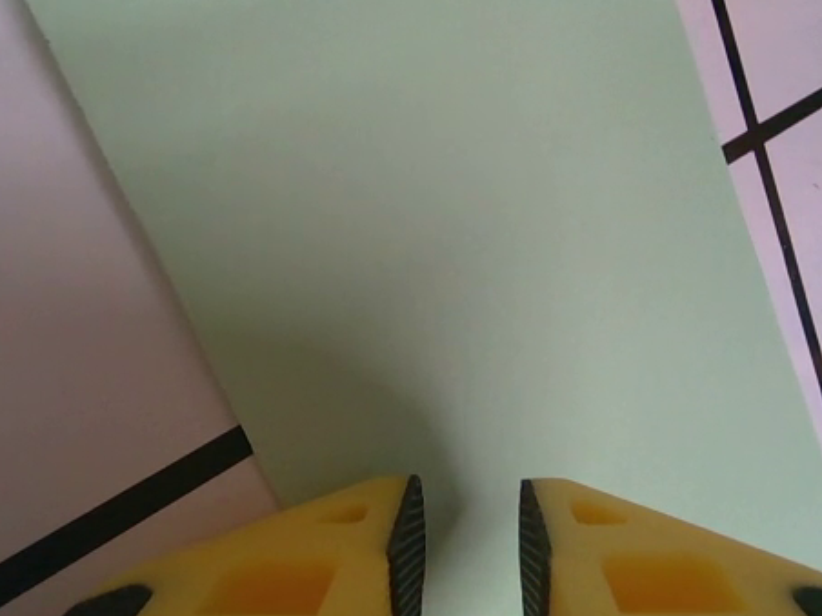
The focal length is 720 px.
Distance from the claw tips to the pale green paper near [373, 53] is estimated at 6 centimetres.
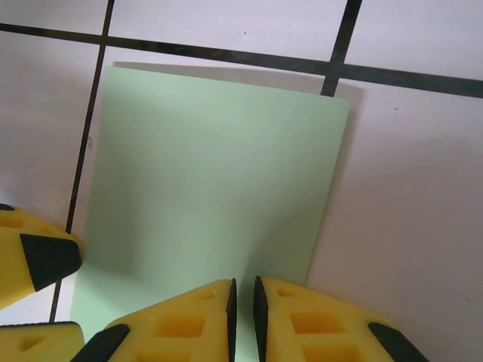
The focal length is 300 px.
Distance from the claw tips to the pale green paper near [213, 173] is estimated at 4 centimetres.
